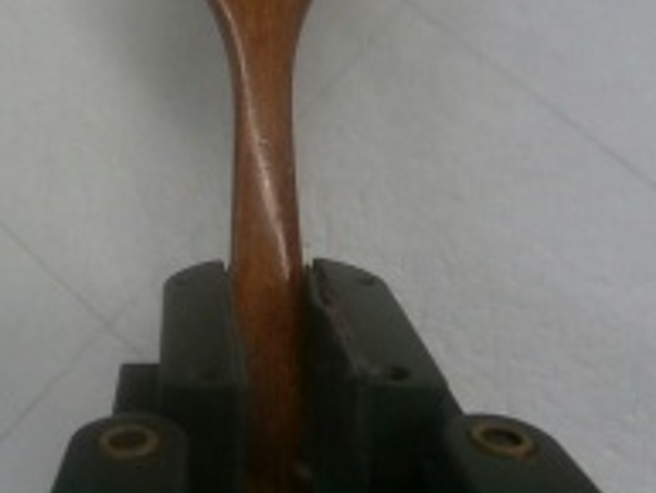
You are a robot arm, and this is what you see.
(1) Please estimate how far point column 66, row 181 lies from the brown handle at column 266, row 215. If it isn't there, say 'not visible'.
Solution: ~2.9 inches
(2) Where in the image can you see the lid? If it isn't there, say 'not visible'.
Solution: not visible
